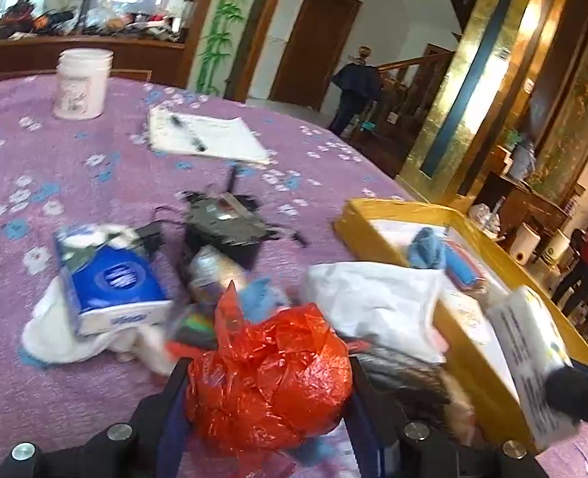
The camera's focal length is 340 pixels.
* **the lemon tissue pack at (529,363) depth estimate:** 0.114 metres
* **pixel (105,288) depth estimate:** 0.152 metres
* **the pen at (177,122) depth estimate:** 0.515 metres
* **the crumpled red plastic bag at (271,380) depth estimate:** 0.090 metres
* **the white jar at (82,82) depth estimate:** 0.400 metres
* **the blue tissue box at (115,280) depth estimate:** 0.159 metres
